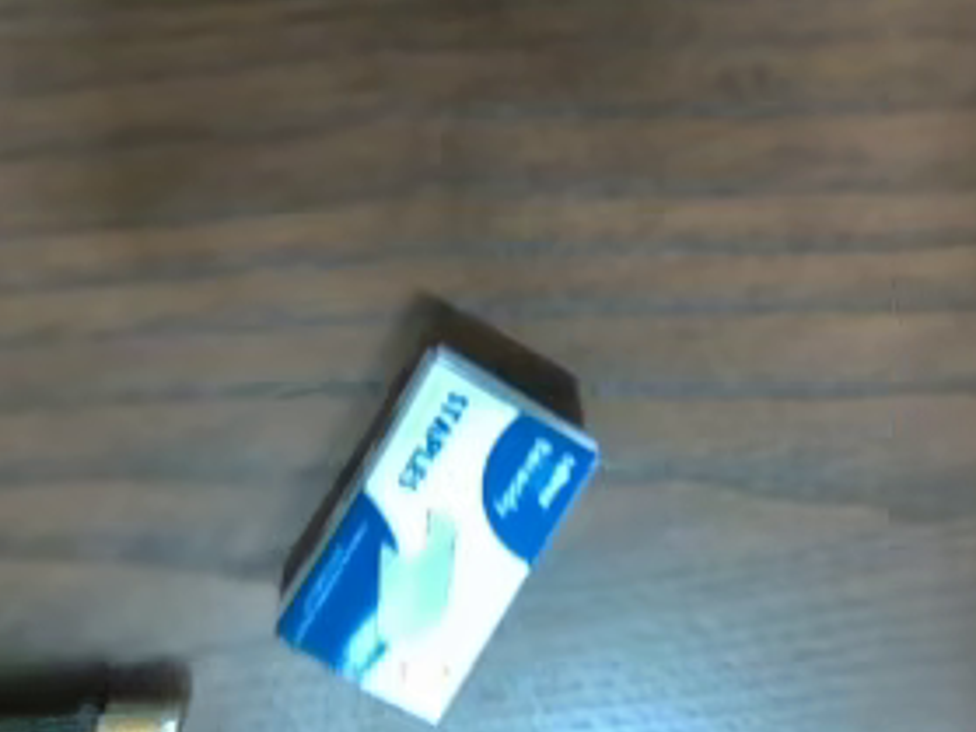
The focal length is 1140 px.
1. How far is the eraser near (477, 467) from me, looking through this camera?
17.7 centimetres.
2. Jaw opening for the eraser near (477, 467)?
3.1 centimetres.
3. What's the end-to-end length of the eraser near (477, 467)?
5.3 centimetres.
